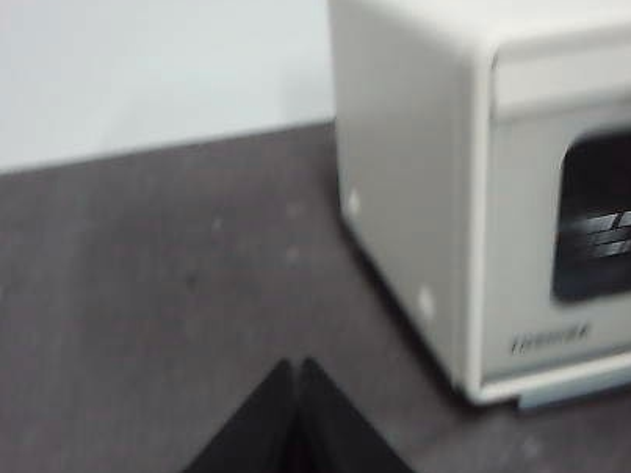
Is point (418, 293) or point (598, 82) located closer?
point (598, 82)

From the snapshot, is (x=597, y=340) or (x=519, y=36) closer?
(x=519, y=36)

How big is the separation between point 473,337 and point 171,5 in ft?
1.55

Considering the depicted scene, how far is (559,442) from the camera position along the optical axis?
35.4 centimetres

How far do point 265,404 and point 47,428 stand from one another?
12.81 inches

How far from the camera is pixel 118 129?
70.6 cm

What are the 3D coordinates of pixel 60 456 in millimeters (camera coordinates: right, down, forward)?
(-131, 113, 369)

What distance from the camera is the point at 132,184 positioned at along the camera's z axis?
2.161 ft

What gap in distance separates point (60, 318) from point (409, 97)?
28.7 centimetres

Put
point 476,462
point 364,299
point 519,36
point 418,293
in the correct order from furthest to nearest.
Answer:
point 364,299
point 418,293
point 476,462
point 519,36

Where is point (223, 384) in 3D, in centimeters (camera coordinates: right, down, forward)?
(-5.3, 8.4, 40.8)

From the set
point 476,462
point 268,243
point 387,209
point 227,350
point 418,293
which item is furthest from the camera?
point 268,243

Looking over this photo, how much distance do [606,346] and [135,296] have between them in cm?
30.1

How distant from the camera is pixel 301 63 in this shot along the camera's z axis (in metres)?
0.72

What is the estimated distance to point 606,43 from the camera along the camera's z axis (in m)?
0.27

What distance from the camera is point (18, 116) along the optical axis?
67.7 centimetres

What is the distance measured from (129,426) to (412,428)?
0.492 ft

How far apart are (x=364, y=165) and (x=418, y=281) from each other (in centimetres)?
9.0

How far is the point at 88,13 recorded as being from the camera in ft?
2.12

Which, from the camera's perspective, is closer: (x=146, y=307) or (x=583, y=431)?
(x=583, y=431)

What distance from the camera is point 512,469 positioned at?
342mm

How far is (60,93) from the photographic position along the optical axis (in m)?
0.68

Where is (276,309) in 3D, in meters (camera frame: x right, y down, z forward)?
(-0.026, 0.048, 0.468)
